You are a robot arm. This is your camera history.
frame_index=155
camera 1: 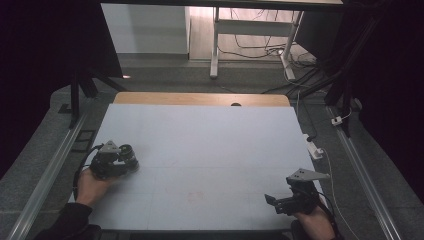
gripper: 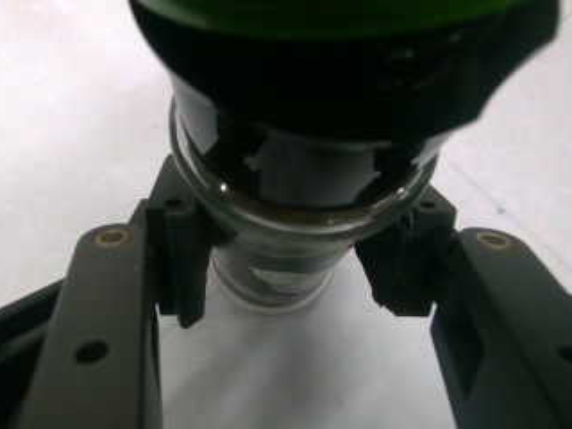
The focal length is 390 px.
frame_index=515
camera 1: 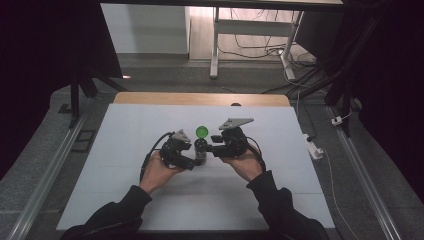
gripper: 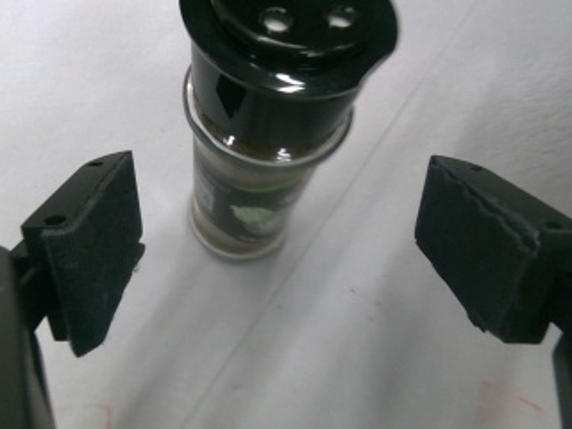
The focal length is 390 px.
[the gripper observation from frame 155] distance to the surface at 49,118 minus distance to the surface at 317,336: 20 millimetres.
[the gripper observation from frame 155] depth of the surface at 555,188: 160 millimetres.
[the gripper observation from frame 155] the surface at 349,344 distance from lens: 127 millimetres.
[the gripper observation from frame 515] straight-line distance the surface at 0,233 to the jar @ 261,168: 117 millimetres.
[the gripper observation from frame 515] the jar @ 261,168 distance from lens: 94 millimetres.
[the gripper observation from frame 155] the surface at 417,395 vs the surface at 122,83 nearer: The surface at 417,395.
